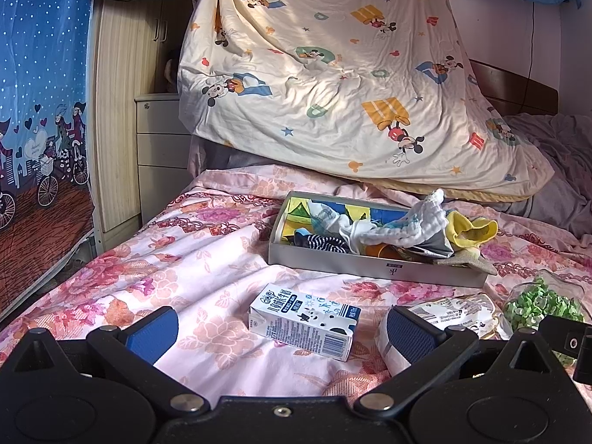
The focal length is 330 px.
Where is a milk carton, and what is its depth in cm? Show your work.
Position in the image: (304, 322)
Edge pixels: (250, 308), (354, 335)
Apparent span = √((354 - 250)² + (335 - 308)²) = 107 px
Physical span ≈ 11.4 cm
Depth = focal length · physical span / apparent span = 330 · 11.4 / 107 = 35.2 cm
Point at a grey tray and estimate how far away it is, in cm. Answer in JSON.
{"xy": [374, 268], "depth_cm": 46.3}
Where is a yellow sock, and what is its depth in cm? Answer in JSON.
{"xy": [471, 231], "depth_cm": 44.5}
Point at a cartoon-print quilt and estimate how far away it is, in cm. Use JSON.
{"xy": [344, 75], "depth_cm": 84.8}
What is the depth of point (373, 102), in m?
0.769
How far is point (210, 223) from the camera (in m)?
0.587
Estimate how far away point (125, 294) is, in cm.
33.9
